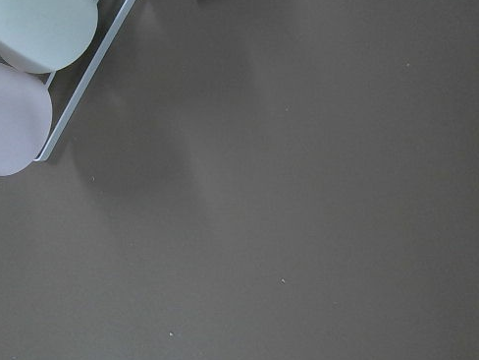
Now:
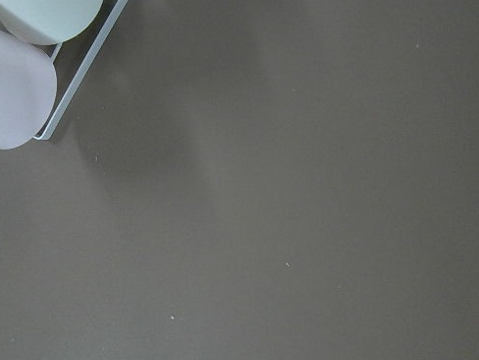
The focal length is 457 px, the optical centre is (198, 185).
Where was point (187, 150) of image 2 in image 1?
[183, 169]
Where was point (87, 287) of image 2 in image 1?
[86, 305]
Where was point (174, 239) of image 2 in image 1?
[171, 257]
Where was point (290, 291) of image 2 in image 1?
[285, 307]
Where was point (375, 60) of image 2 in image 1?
[366, 79]
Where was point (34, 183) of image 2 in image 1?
[33, 203]
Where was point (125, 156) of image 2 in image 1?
[121, 176]
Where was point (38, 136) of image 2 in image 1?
[36, 158]
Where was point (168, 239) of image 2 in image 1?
[165, 257]
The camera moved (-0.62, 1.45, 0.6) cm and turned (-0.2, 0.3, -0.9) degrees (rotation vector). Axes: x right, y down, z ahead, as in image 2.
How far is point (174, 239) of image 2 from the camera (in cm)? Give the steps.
Same point in image 1: (171, 257)
Lens distortion: small
With the camera's turn undone = (171, 257) rotated by (0.2, -0.3, 0.9) degrees = (167, 255)
Parallax in y = 255 − 239 = 16 px
Pixels from centre = 255 − 185 = 70 px
Depth = (focal length × move down − pixels from centre × move ahead) ÷ parallax = (457 × 1.45 − 70 × 0.6) ÷ 16 = (662.65 − 42) ÷ 16 = 620.65 ÷ 16 = 38.8 cm
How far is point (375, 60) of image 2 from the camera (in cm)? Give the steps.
Same point in image 1: (366, 79)
Lens distortion: small
With the camera's turn undone = (366, 79) rotated by (0.2, -0.3, 0.9) degrees = (365, 80)
Parallax in y = 80 − 60 = 20 px
Pixels from centre = 80 − 185 = -105 px
Depth = (focal length × move down − pixels from centre × move ahead) ÷ parallax = (457 × 1.45 − (-105) × 0.6) ÷ 20 = (662.65 − (-63)) ÷ 20 = 725.65 ÷ 20 = 36.3 cm
